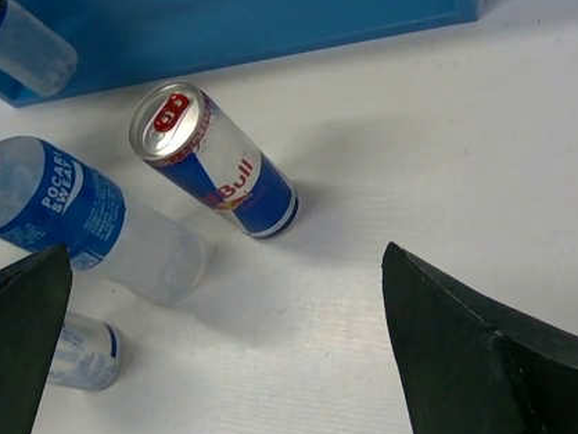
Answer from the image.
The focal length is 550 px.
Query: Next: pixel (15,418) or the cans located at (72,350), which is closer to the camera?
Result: Weighing pixel (15,418) against the cans located at (72,350) for camera distance, the nearer is pixel (15,418).
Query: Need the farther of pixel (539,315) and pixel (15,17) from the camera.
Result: From the camera's viewpoint, the farther of pixel (539,315) and pixel (15,17) is pixel (15,17).
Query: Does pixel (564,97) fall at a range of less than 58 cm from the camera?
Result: yes
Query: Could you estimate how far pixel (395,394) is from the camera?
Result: The depth of pixel (395,394) is 32.6 cm.
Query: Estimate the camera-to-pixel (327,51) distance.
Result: Pixel (327,51) has a depth from the camera of 44.4 cm.
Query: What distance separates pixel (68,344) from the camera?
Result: From the lens, pixel (68,344) is about 36.3 cm away.
